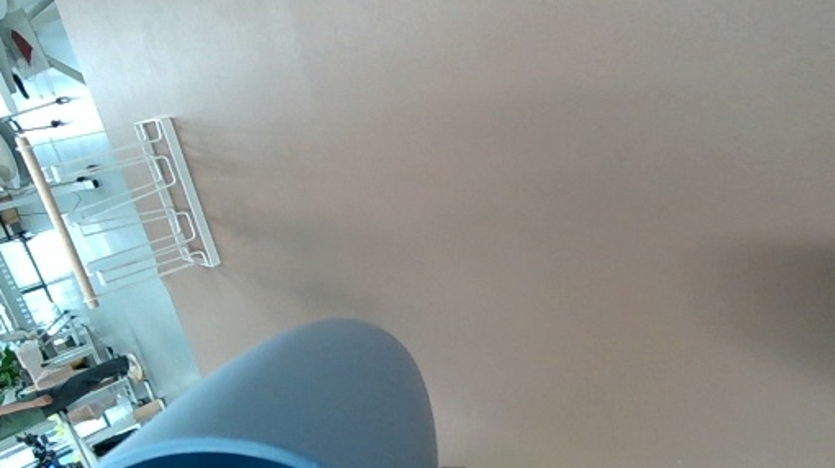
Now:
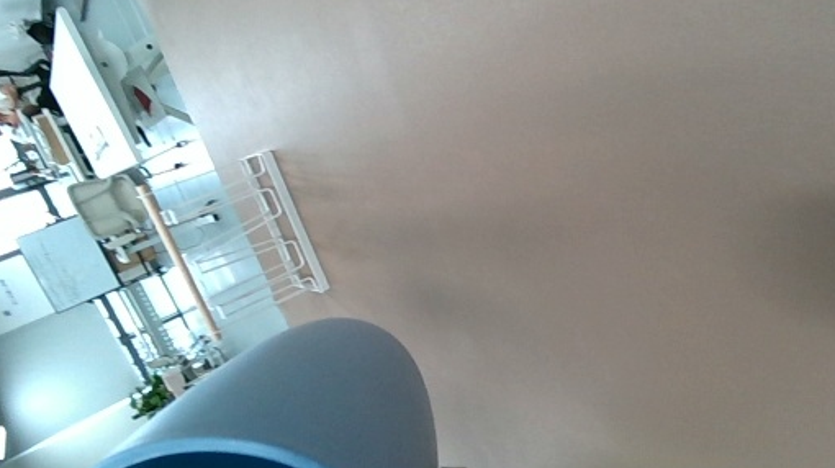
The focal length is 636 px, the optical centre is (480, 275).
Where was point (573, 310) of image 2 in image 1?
[459, 297]
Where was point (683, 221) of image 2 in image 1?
[560, 221]
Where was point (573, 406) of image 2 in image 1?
[452, 389]
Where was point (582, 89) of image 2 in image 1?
[481, 93]
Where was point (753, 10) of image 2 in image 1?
[629, 44]
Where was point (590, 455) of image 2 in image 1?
[464, 436]
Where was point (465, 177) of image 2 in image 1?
[368, 164]
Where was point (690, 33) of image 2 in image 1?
[576, 56]
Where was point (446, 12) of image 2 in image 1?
[363, 4]
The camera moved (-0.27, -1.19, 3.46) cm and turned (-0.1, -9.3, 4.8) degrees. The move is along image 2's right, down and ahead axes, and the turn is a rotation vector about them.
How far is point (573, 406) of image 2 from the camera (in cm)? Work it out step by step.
In image 1: (452, 389)
Lens distortion: small
Without the rotation = (452, 389) rotated by (0.1, 9.3, -4.8) degrees = (565, 386)
Shift in y = 386 − 406 = -20 px
Pixels from centre = 386 − 275 = 111 px
Depth = (focal length × move down − pixels from centre × move ahead) ÷ shift = (636 × (-1.19) − 111 × 3.46) ÷ (-20) = (-756.84 − 384.06) ÷ (-20) = -1140.9 ÷ (-20) = 57.0 cm
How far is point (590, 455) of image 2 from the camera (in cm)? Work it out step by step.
In image 1: (464, 436)
Lens distortion: small
Without the rotation = (464, 436) rotated by (0.1, 9.3, -4.8) degrees = (581, 433)
Shift in y = 433 − 455 = -22 px
Pixels from centre = 433 − 275 = 158 px
Depth = (focal length × move down − pixels from centre × move ahead) ÷ shift = (636 × (-1.19) − 158 × 3.46) ÷ (-22) = (-756.84 − 546.68) ÷ (-22) = -1303.52 ÷ (-22) = 59.3 cm
